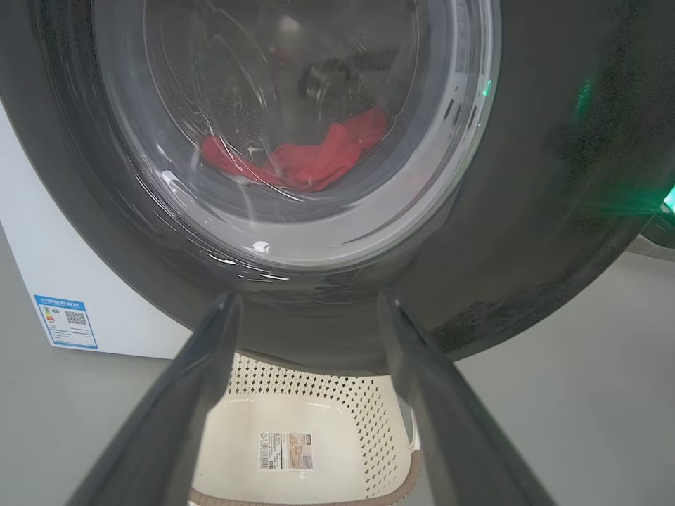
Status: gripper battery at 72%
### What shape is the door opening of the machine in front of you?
Round

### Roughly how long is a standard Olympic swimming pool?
An Olympic swimming pool is 50 metres long.

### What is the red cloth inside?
The red cloth is inside the washing machine.

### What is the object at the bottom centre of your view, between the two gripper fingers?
It is a cream-coloured plastic basket with small holes in its sides.

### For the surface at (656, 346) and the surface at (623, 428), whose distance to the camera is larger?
the surface at (656, 346)

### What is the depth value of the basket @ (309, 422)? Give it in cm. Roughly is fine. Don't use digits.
fifty-two centimetres

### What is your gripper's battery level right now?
72%

